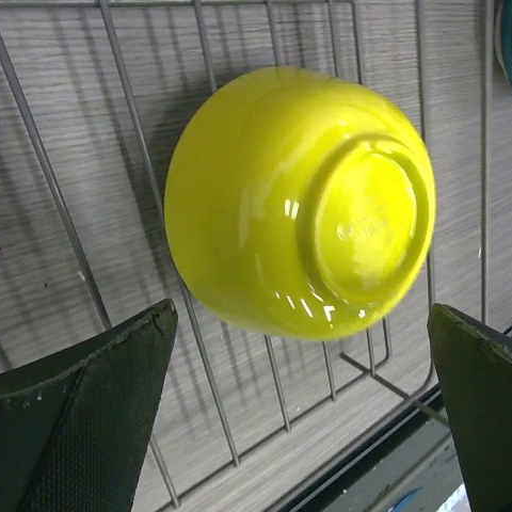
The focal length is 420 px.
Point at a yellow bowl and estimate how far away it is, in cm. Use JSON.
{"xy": [301, 189], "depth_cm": 12.3}
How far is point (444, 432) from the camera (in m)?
0.365
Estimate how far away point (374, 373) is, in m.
0.274
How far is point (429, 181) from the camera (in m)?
0.153
